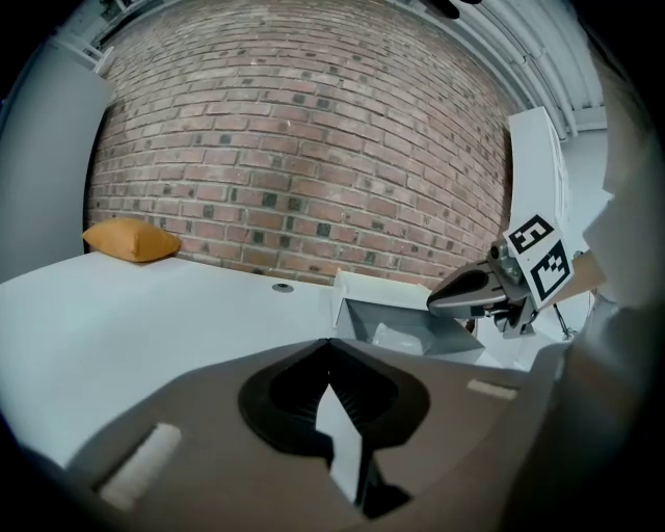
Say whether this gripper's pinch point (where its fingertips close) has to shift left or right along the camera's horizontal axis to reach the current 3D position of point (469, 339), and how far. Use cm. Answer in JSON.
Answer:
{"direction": "right", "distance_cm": 24.3}

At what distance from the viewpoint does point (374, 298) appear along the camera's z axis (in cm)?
27.9

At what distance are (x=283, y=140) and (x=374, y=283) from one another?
48.1 cm

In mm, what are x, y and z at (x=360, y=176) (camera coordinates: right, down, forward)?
(96, -276, 451)

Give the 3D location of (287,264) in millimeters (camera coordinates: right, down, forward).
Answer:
(-133, 1, 486)

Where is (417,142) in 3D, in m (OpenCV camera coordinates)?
(0.320, -0.443, 0.445)

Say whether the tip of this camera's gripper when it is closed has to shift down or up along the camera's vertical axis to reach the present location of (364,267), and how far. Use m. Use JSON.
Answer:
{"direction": "up", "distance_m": 0.041}

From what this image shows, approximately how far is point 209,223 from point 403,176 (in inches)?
25.86

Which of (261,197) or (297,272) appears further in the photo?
(297,272)

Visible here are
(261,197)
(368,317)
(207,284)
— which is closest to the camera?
(368,317)

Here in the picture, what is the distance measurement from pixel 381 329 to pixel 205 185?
0.616m

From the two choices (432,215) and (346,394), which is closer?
(346,394)

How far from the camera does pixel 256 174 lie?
40.2 centimetres

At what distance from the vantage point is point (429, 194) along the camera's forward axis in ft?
1.647

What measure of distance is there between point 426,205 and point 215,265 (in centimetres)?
76.7

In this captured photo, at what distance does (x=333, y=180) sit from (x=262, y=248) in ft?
0.988

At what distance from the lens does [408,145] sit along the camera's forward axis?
44.4 cm

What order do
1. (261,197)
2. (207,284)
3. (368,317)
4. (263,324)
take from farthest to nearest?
(261,197), (207,284), (368,317), (263,324)

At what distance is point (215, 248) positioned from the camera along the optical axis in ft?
1.431

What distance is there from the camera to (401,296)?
1.039 ft

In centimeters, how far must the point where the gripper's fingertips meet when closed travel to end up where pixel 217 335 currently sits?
20.8

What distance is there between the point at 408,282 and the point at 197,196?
0.803 meters

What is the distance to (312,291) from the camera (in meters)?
0.434

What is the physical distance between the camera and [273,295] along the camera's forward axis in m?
0.364

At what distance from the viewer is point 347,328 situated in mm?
211

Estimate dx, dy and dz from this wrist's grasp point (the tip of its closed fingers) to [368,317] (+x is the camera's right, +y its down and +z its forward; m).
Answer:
(0.068, 0.050, 0.181)
